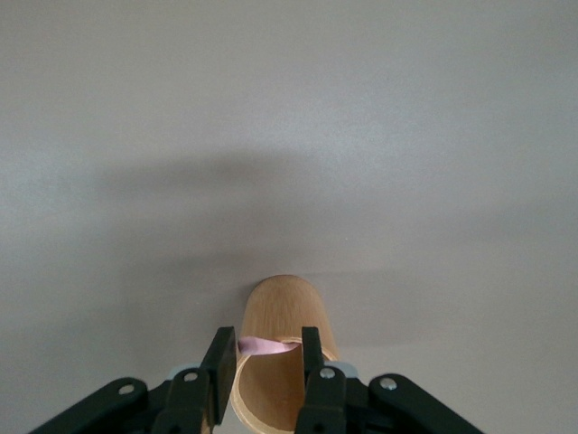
| real distance the wooden cup at (283, 306) to pixel (330, 351) (millimeters) | 53 |
| real distance pixel (445, 165) to pixel (318, 120) (millimeters) | 134 |
| real distance pixel (236, 148) to pixel (204, 370) (millimeters) | 249 |
